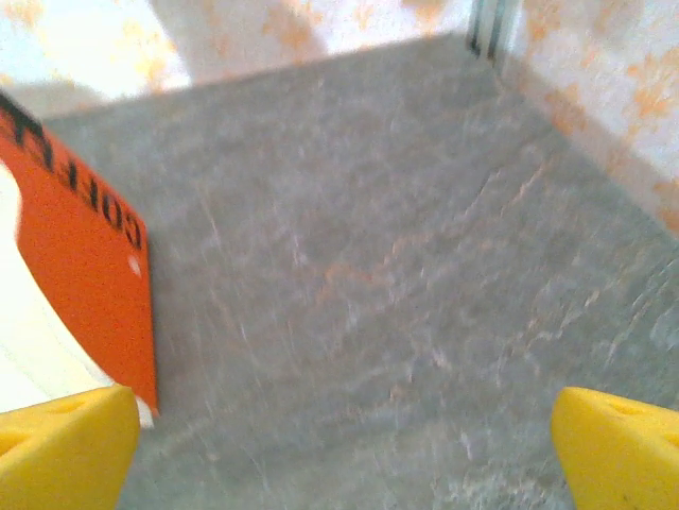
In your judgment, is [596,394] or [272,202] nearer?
[596,394]

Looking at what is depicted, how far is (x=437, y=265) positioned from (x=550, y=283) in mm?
64

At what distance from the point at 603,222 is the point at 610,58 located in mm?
160

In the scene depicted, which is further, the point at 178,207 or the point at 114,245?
the point at 178,207

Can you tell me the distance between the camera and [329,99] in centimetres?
37.3

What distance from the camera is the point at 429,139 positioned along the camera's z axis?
1.075 feet

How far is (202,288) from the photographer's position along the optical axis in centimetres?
25.1

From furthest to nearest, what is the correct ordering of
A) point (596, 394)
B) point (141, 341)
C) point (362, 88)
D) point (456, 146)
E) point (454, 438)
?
1. point (362, 88)
2. point (456, 146)
3. point (141, 341)
4. point (454, 438)
5. point (596, 394)

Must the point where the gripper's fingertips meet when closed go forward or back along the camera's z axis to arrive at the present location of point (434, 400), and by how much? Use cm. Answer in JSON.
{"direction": "forward", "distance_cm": 10.7}

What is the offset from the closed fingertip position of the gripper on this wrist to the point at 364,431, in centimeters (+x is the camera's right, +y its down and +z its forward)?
(0.9, 4.9, 10.0)

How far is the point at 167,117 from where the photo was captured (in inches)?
14.65

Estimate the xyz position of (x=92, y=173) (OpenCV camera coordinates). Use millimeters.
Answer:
(-140, -43, 230)

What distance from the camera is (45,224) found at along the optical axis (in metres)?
0.172

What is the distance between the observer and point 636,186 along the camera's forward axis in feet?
1.104

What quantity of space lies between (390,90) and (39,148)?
278mm

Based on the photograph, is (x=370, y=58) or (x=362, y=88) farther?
(x=370, y=58)

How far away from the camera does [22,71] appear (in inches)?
14.17

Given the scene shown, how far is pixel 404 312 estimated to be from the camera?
232 millimetres

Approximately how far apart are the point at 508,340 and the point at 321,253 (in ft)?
0.390

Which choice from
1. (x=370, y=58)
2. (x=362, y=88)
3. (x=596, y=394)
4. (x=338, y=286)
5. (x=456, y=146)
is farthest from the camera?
(x=370, y=58)

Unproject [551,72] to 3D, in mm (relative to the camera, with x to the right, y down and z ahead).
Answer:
(200, -172, 397)

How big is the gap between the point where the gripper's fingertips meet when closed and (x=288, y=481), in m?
0.113

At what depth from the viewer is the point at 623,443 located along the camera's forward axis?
2.80 inches

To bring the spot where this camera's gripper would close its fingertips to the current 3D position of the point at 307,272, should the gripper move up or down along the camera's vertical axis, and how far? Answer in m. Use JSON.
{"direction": "up", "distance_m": 0.022}

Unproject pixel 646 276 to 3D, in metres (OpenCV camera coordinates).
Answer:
(0.174, 0.015, 0.236)

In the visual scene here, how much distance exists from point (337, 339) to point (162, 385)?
9.4cm

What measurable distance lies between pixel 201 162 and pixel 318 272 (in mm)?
149
